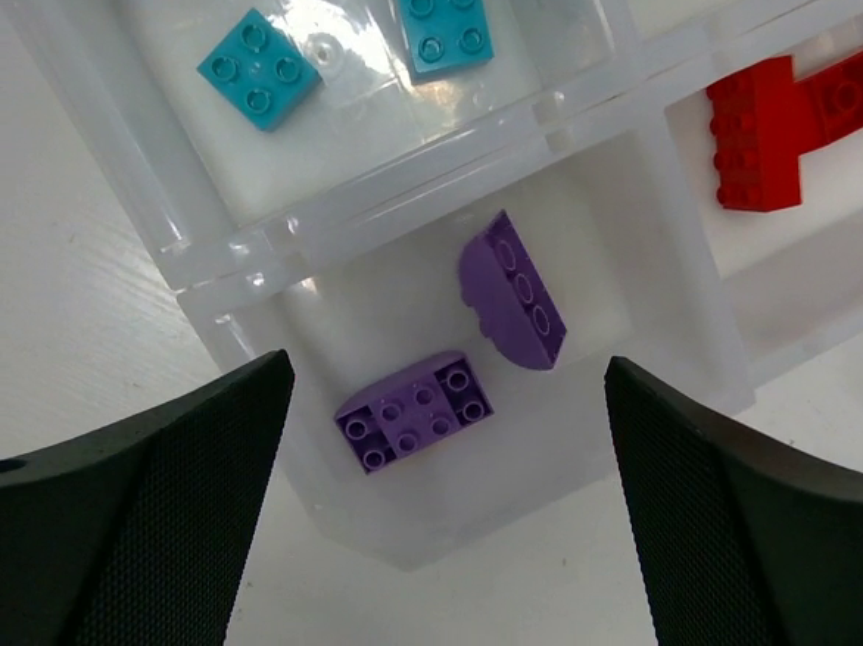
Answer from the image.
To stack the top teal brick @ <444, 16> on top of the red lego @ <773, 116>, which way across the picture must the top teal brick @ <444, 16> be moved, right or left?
right
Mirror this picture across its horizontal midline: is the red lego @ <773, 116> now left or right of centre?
right
